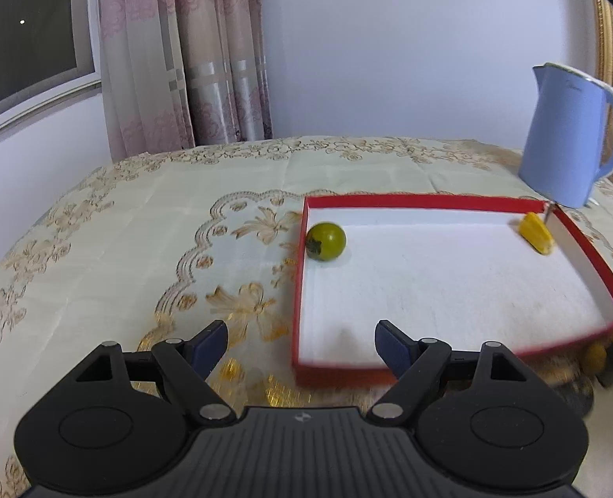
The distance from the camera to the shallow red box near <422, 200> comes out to 29.5 centimeters.
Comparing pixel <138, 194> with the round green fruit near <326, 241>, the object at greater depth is pixel <138, 194>.
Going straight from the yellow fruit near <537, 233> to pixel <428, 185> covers 17.1 centimeters.
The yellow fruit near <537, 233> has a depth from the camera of 25.4 centimeters.
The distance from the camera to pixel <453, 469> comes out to 3.9 centimeters.
